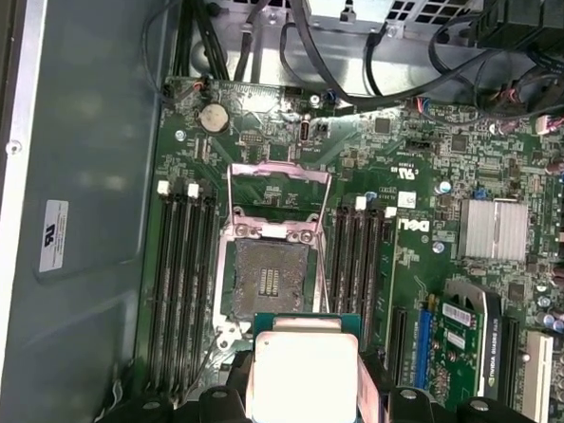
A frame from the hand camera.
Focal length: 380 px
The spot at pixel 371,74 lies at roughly 28.3 centimetres from the camera.
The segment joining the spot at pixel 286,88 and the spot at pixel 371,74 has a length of 6.7 centimetres.
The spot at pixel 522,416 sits 9.9 centimetres from the camera.
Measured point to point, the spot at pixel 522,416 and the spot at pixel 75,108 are 19.7 centimetres apart.
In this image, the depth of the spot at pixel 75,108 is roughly 16.6 centimetres.
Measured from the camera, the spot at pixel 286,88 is 27.6 centimetres away.
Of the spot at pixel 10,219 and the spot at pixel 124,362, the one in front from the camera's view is the spot at pixel 10,219.
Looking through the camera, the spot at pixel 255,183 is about 27.5 centimetres away.
